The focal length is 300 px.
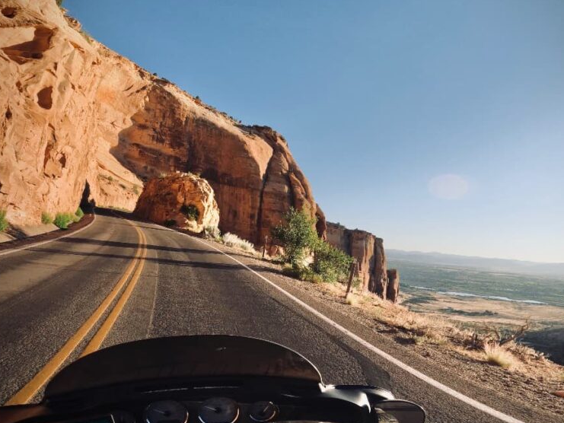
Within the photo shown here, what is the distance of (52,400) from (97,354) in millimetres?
194

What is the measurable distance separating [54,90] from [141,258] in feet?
43.8

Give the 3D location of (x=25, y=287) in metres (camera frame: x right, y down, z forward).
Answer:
(-4.72, 1.41, 6.23)

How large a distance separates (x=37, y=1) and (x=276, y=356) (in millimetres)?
25556

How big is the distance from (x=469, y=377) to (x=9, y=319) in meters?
6.32

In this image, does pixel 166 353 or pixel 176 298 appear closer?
pixel 166 353

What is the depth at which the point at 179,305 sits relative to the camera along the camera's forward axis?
5796 mm

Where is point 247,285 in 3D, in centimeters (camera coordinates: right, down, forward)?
(-88, 204, 843)

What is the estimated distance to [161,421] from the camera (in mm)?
1344

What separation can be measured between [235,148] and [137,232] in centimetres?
2877

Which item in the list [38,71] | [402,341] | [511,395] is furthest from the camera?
[38,71]

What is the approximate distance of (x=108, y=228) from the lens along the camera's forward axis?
20.6 meters

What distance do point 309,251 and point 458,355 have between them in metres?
13.4

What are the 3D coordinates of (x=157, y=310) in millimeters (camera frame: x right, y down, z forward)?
(-2066, 1682, 5419)

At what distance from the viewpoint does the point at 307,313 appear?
247 inches

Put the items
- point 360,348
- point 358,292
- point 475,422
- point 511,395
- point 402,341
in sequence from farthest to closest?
point 358,292, point 402,341, point 360,348, point 511,395, point 475,422

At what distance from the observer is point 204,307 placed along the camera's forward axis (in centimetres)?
575

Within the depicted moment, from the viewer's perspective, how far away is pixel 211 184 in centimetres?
4735

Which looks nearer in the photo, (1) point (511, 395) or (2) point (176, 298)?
(1) point (511, 395)

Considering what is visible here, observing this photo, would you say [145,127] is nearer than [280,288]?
No

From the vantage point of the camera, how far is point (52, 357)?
3410 millimetres

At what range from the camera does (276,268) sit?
14.1 metres

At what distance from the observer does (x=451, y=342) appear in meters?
5.56
